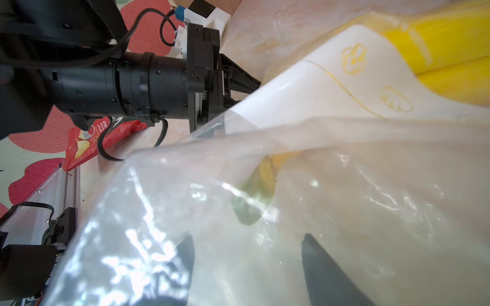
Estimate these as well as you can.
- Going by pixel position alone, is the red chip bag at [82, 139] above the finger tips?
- Yes.
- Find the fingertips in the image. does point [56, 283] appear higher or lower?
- Point [56, 283] is lower in the image.
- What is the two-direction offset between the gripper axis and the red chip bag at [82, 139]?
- It's 0.351 metres left and 0.060 metres down in the gripper's frame.
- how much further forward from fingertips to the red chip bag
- Something like 0.267 metres.
